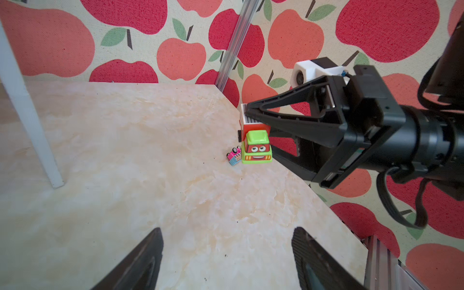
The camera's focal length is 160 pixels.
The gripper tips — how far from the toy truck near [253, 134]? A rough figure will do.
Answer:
0.08 m
